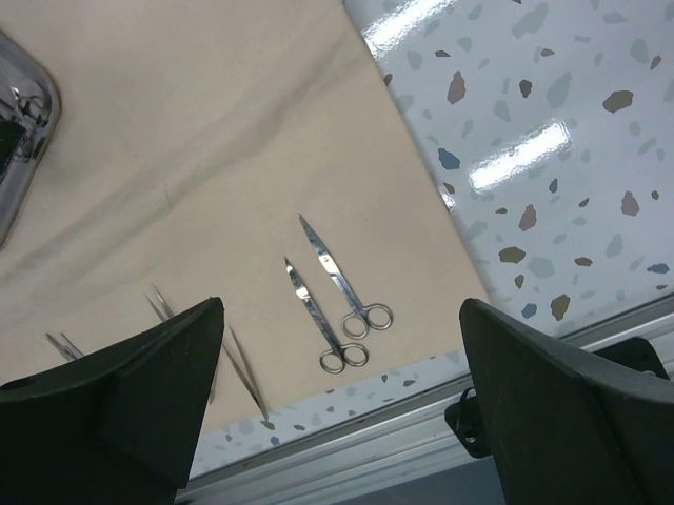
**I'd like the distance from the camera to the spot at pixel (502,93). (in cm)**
30.4 cm

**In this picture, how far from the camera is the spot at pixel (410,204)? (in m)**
0.350 m

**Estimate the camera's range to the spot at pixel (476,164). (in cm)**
32.9 cm

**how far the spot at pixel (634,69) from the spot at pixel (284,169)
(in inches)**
10.6 in

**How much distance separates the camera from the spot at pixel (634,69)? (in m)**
0.284 m

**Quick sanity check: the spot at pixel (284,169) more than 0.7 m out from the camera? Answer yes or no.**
no

